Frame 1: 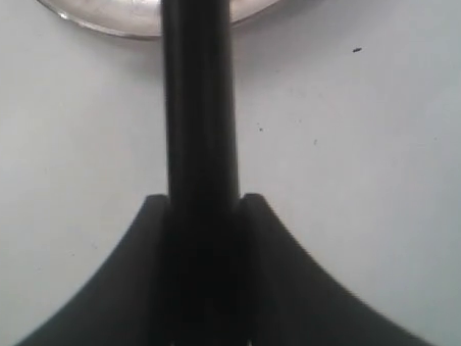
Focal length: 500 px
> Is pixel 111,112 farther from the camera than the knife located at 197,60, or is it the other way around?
From the camera's viewpoint, the farther of pixel 111,112 and the knife located at 197,60 is pixel 111,112.
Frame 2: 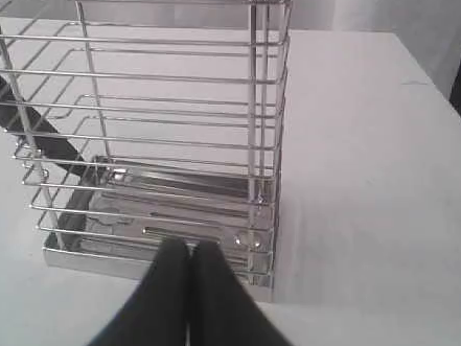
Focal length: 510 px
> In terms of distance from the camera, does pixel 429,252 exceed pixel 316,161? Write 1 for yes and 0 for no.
0
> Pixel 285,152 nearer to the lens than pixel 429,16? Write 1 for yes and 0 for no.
1
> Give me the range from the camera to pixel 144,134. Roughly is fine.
The camera depth at pixel 144,134 is 19 inches.
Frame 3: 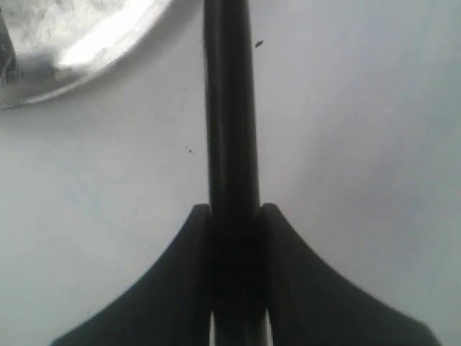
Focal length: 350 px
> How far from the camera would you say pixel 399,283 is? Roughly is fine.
Pixel 399,283 has a depth from the camera of 8 inches.
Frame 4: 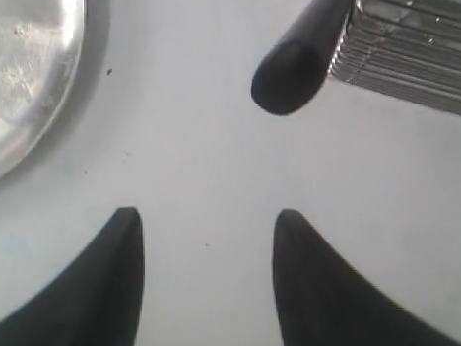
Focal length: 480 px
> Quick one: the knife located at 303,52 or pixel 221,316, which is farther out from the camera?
Of pixel 221,316 and the knife located at 303,52, the more distant from the viewpoint is pixel 221,316.
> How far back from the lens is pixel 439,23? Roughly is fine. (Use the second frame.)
The camera depth at pixel 439,23 is 29 inches.
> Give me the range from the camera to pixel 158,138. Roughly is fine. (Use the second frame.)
The camera is separated from pixel 158,138 by 18 inches.
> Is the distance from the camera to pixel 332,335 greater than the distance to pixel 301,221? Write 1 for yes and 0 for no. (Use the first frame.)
0
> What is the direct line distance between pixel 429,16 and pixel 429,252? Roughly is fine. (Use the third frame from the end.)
The distance from pixel 429,16 to pixel 429,252 is 18 inches.
